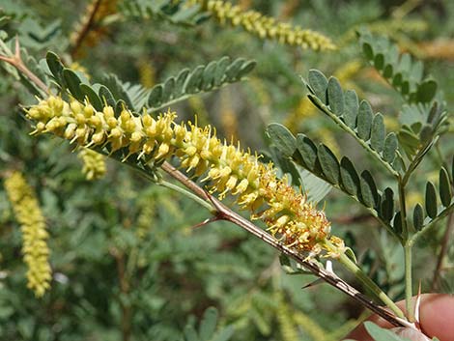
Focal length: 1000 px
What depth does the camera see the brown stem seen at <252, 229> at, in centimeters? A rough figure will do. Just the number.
19
